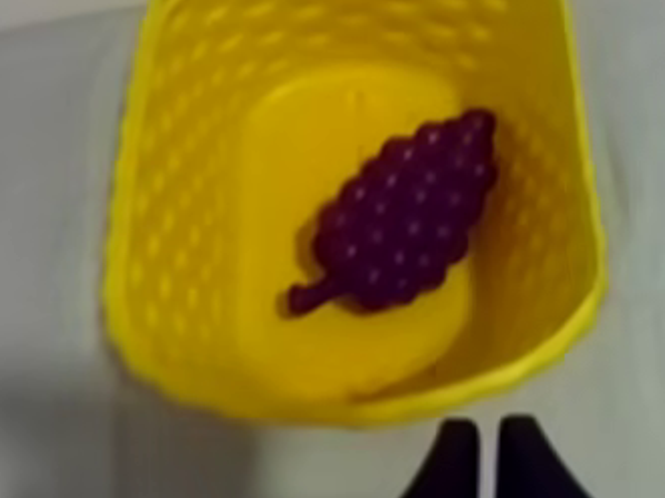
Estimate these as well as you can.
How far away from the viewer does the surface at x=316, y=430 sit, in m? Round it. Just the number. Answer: 0.38
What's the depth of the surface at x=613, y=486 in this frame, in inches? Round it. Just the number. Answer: 14
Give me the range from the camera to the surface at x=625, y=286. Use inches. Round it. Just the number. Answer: 15
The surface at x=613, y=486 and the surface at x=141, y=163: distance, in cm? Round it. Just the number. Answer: 27
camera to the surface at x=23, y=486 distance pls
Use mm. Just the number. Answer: 383
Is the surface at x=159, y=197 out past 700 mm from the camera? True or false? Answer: false
